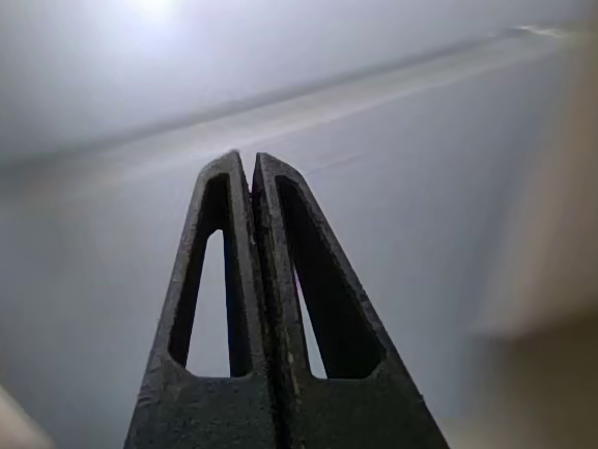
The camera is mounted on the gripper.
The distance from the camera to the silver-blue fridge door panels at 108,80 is 47.3 cm.
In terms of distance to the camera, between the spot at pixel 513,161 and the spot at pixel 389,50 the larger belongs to the spot at pixel 513,161.
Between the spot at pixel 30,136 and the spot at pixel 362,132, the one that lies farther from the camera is the spot at pixel 362,132.
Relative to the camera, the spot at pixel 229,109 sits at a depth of 53.3 cm.
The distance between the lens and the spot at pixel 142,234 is 60.7 cm.
